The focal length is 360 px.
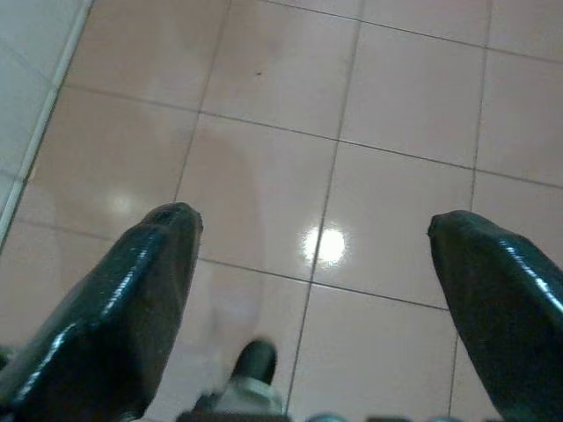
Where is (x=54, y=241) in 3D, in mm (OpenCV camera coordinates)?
(-433, 66, 685)

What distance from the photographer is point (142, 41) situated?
0.789 metres

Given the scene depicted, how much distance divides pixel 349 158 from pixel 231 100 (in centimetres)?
28.1

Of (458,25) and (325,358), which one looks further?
(458,25)

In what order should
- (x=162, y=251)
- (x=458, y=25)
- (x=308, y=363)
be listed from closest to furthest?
(x=162, y=251)
(x=308, y=363)
(x=458, y=25)

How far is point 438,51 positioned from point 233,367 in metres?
0.821

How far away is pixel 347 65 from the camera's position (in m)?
0.808

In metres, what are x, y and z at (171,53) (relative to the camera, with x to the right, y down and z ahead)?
(-0.241, -0.340, 0.789)

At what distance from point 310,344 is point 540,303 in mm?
651

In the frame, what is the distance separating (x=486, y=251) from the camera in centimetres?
7.4

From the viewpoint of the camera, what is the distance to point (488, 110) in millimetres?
822

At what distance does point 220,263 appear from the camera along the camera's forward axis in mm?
677

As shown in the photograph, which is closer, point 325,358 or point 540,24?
point 325,358

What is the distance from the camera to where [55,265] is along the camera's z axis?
67.8cm

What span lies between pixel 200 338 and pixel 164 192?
287 millimetres

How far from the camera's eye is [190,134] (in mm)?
742

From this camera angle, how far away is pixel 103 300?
2.33 inches

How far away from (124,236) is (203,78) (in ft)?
2.523

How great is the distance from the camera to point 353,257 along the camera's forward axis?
709 millimetres

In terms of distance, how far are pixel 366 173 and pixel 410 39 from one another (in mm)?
356

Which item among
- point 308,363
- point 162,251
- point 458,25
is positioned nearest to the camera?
point 162,251

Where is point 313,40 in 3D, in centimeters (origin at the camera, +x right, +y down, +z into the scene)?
(7.5, -37.9, 81.5)
